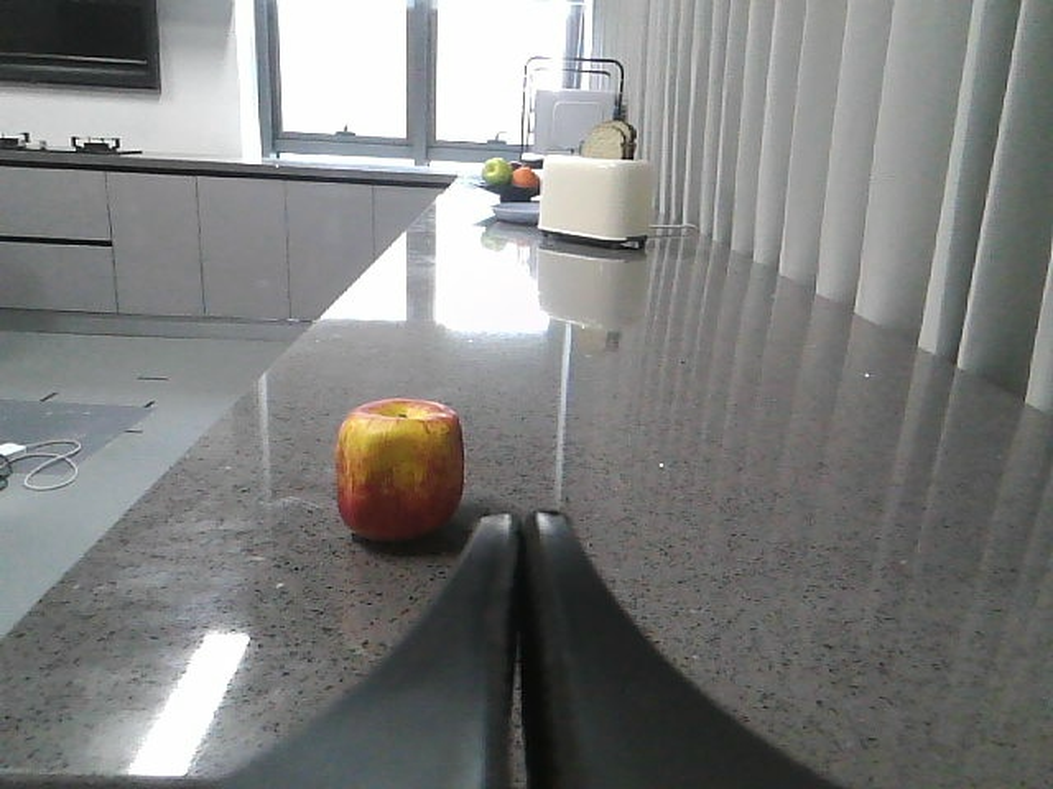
Does the width of the apple at pixel (402, 467) exceed 0.029 m? Answer yes or no.
Answer:
Yes.
distance camera the toaster at pixel (594, 198)
No need to be exact.
Answer:
1.6 m.
From the camera, how far is the apple at pixel (402, 467)? No need to be exact.
Answer:
0.4 m.
What depth would a depth sensor at the camera report for the fruit bowl at pixel (510, 178)? No need to be exact.
Answer:
2.4 m.
